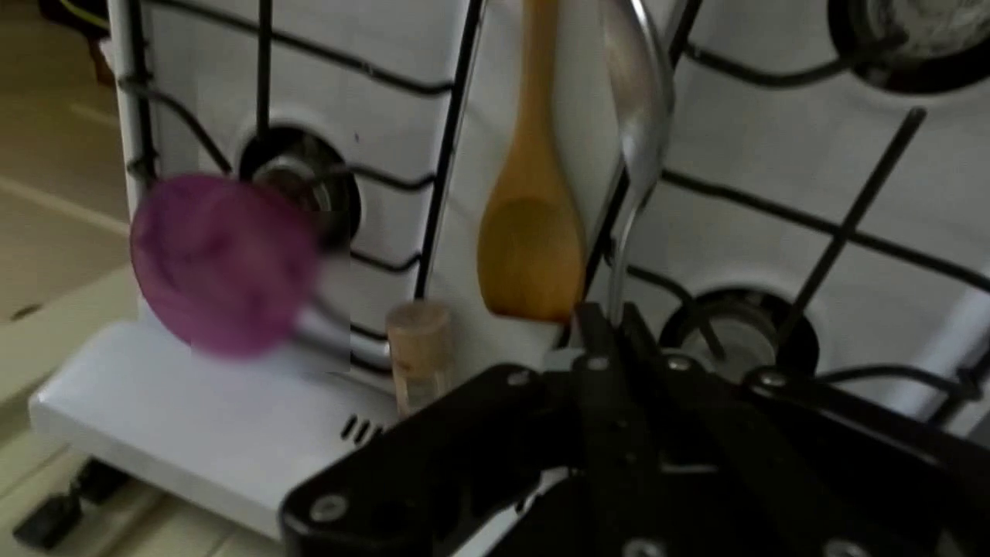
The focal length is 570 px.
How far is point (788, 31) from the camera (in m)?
0.29
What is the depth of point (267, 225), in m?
0.36
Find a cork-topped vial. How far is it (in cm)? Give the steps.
Position in the image: (421, 348)
Edges: (391, 360), (453, 352)
Apparent size = √((453 - 391)² + (360 - 352)²) = 63 px
True size ≈ 4.3 cm
Depth = focal length · true size / apparent size = 570 · 4.3 / 63 = 38.9 cm
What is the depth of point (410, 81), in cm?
36.2
